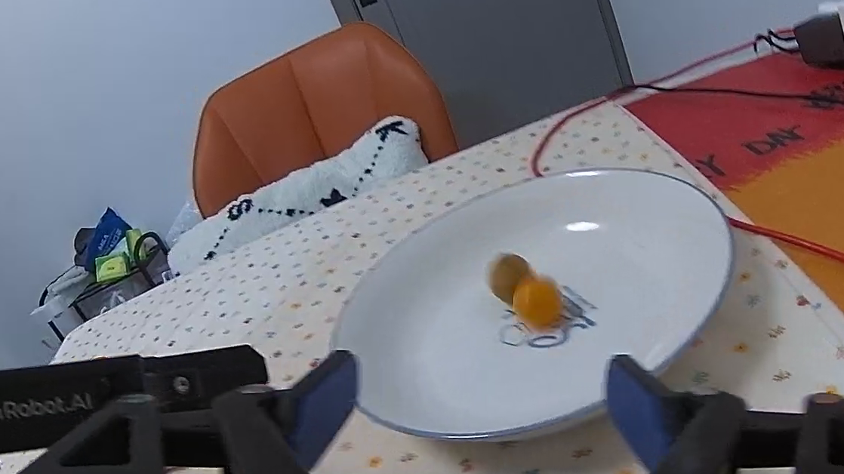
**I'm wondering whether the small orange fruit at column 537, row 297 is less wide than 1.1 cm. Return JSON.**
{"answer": false}

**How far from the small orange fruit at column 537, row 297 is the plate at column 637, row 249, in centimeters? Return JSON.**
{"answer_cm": 6.6}

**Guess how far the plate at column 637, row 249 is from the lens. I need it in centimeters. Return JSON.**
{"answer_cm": 30.2}

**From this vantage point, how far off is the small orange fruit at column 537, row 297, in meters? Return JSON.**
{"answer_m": 0.279}

